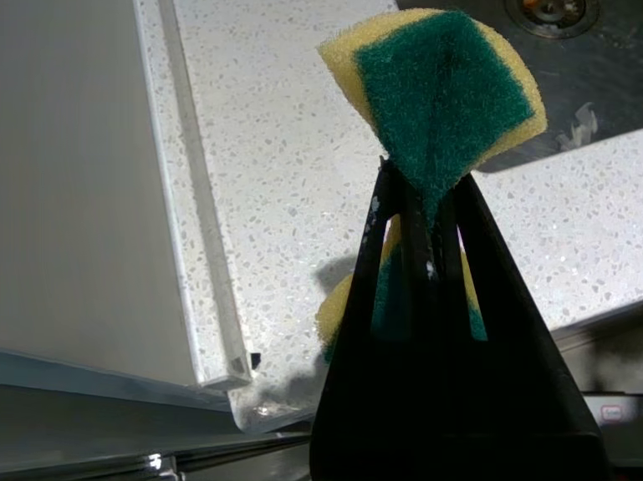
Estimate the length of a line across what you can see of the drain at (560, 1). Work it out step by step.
Physical span ≈ 11.1 cm
Endpoints: (505, 1), (598, 1)
Span in the image = 598 - 505 = 93 px
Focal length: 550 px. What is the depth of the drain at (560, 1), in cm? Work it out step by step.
Depth = focal length · physical span / span in the image = 550 · 11.1 / 93 = 65.6 cm
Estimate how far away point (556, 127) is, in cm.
57.5
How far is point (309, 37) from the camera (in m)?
0.345
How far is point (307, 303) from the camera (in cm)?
27.1
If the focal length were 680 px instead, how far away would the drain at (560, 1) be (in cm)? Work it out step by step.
Depth = focal length · physical span / span in the image = 680 · 11.1 / 93 = 81.2 cm
